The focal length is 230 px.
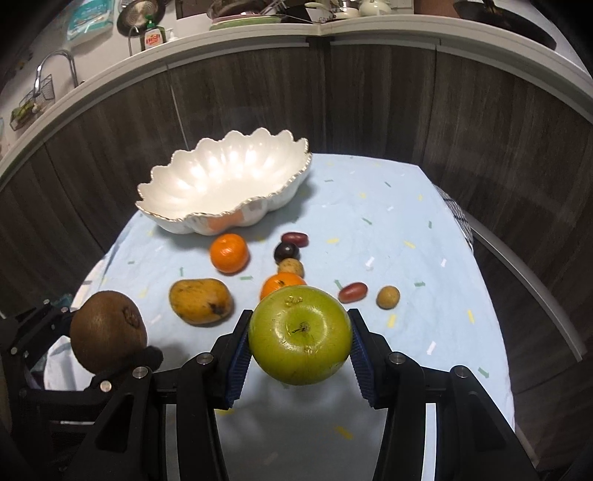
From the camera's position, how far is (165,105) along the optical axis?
405mm

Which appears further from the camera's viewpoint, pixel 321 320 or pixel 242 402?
pixel 242 402

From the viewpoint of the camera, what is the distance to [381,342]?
0.087m

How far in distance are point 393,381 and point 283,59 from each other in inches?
27.96

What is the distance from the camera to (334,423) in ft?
0.467

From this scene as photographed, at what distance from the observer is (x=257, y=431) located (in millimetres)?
140

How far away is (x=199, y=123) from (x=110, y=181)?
29.6 centimetres

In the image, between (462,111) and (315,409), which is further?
(462,111)

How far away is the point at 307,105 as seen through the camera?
23.47 inches

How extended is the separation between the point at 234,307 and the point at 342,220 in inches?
7.06

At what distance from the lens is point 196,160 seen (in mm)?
393

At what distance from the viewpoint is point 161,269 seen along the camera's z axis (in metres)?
0.266

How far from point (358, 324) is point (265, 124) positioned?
2.128ft

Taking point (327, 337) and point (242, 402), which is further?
point (242, 402)

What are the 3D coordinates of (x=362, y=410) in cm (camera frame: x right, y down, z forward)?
(5.0, 12.5, 14.8)

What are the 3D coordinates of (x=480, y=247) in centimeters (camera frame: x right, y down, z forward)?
(37.7, -1.6, 36.9)

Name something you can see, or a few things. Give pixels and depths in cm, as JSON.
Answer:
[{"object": "white scalloped bowl", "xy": [185, 218], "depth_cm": 22.6}, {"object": "green apple", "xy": [300, 335], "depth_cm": 8.4}, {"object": "blue tablecloth", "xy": [408, 229], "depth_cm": 28.1}]

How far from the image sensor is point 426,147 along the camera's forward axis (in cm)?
39.5
